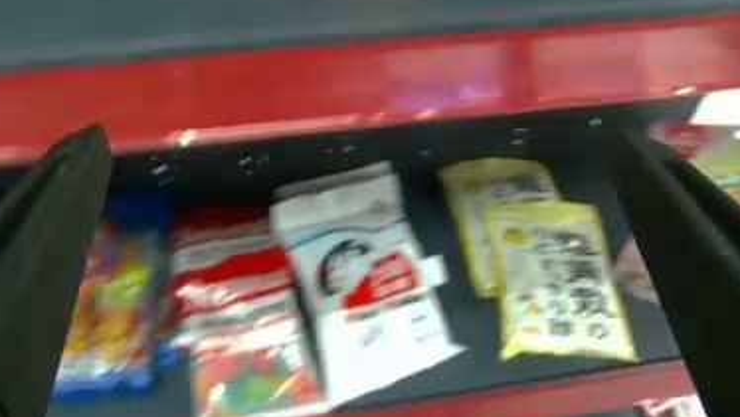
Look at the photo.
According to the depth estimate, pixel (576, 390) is 66.0 cm from the camera.
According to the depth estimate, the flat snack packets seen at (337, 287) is 64.8 cm from the camera.
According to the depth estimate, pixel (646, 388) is 68.0 cm from the camera.
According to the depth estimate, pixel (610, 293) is 69.6 cm from the camera.
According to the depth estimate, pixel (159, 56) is 28.5 cm from the camera.
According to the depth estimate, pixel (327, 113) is 30.6 cm from the camera.
